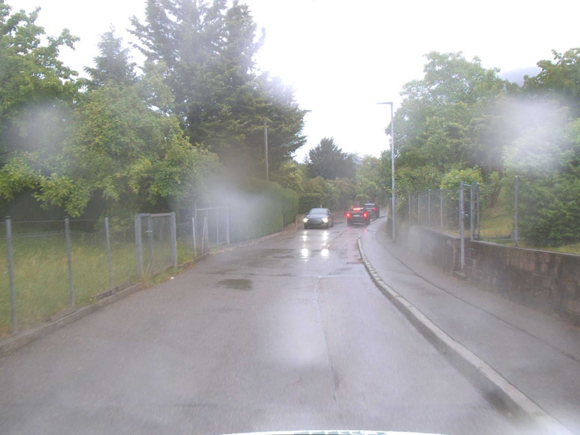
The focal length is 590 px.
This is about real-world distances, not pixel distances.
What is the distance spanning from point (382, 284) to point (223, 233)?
491 inches

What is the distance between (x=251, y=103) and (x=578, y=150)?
3118 cm

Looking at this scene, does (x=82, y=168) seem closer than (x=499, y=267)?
No

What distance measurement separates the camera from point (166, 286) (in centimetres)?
1147

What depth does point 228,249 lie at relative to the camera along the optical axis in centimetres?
2057

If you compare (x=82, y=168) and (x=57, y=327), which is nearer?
(x=57, y=327)

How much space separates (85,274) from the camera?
9.54 metres

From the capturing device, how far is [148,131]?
17.7 metres

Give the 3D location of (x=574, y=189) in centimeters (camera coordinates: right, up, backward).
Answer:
(447, 42, -908)

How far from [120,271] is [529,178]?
24.2ft

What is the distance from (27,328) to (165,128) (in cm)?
1188

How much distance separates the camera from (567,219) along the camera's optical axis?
934cm

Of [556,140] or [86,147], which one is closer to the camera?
[556,140]

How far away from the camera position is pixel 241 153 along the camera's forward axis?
149 feet

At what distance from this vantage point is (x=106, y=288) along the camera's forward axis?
9.74 meters

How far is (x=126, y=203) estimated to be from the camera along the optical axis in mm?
17785

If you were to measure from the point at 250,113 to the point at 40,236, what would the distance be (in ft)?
80.9

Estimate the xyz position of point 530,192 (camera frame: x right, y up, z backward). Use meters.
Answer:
(3.93, 0.39, -9.41)

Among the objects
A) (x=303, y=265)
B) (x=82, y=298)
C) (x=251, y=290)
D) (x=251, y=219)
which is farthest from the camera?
(x=251, y=219)

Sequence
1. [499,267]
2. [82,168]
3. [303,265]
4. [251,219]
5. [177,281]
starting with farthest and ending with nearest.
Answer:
[251,219] → [82,168] → [303,265] → [177,281] → [499,267]

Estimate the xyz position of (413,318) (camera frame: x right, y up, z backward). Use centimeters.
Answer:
(177, -138, -840)

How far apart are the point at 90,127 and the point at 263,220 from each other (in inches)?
545

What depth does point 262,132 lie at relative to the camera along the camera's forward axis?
41.2 meters
